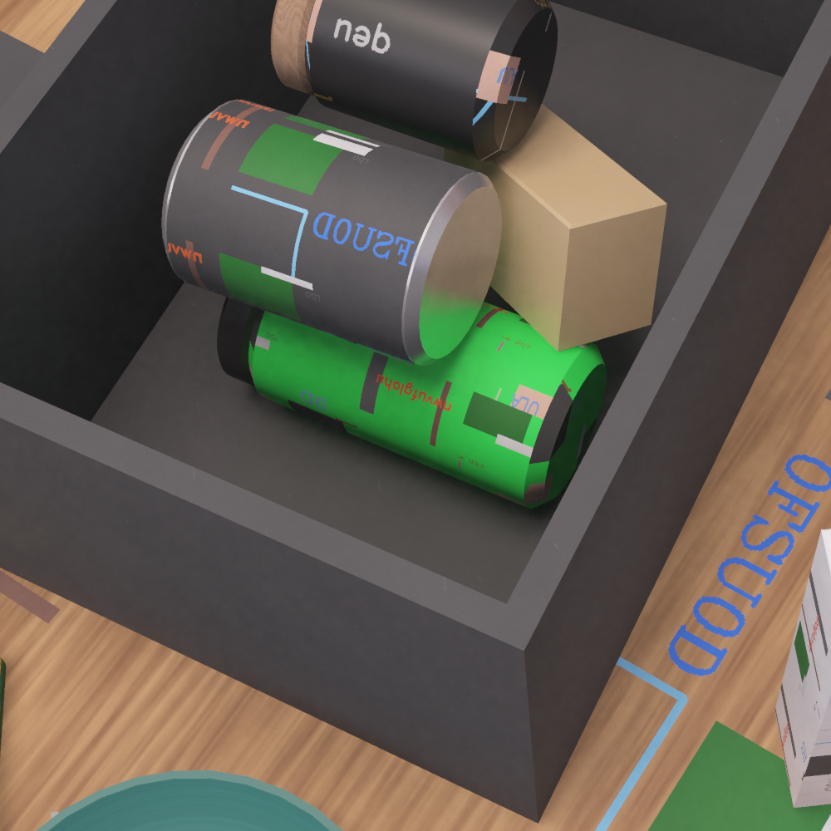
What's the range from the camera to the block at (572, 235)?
654 millimeters from the camera.

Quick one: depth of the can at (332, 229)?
Approximately 632 millimeters.

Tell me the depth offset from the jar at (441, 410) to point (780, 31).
118 millimeters farther.

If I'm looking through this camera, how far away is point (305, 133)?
The depth is 655 millimeters.

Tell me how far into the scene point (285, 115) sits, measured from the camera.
About 669 millimeters.

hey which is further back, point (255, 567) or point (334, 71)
Point (334, 71) is deeper.

